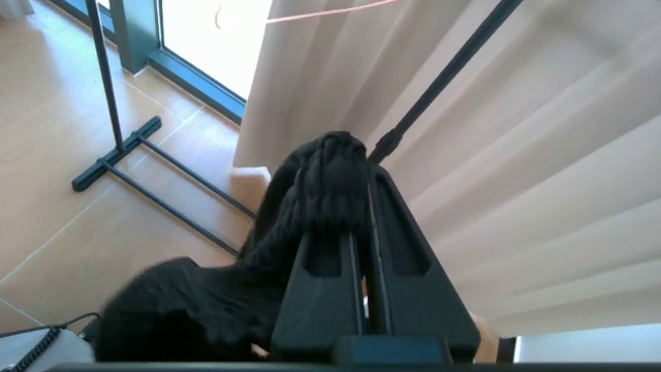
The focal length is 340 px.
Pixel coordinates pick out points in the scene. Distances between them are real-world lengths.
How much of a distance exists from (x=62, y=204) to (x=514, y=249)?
1.510 m

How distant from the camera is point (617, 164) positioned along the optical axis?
71.0 cm

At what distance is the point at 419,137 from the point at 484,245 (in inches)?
16.78

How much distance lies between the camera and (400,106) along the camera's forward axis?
84.4cm

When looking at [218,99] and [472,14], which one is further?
[218,99]

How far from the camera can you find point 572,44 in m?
0.604

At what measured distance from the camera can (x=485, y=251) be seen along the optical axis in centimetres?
112.7

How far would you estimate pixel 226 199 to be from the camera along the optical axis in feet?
4.416

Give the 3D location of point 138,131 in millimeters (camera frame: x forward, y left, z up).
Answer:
(1318, 754, 218)

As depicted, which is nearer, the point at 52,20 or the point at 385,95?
the point at 385,95

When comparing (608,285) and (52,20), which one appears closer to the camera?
(608,285)

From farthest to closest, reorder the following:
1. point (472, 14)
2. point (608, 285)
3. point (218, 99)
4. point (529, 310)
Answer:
point (218, 99) > point (529, 310) > point (608, 285) > point (472, 14)

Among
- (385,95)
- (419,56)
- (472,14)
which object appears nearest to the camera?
(472,14)

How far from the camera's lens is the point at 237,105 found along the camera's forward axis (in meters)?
1.501

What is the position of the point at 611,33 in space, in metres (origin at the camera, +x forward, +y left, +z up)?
(0.564, -0.475, 0.259)

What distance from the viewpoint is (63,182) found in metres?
1.175

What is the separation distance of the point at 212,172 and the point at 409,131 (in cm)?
84.0

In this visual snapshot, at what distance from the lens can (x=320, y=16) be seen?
83.1 centimetres

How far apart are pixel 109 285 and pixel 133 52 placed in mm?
938

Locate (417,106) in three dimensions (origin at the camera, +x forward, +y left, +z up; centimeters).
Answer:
(54.8, -14.3, 13.0)

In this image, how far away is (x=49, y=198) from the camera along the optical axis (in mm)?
1137

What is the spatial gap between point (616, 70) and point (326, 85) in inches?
24.05

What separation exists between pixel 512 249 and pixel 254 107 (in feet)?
3.086
